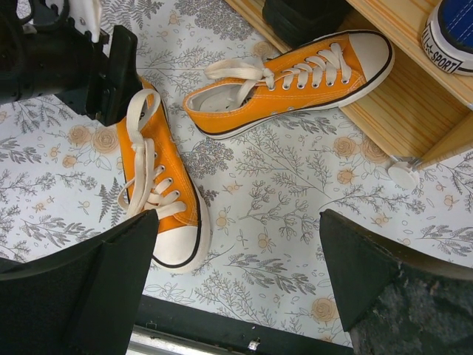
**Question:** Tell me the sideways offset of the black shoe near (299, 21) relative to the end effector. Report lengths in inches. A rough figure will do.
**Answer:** Right: 3 in.

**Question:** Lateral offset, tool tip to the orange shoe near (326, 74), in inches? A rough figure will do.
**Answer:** Right: 4 in.

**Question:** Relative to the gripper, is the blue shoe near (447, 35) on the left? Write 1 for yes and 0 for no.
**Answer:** 0

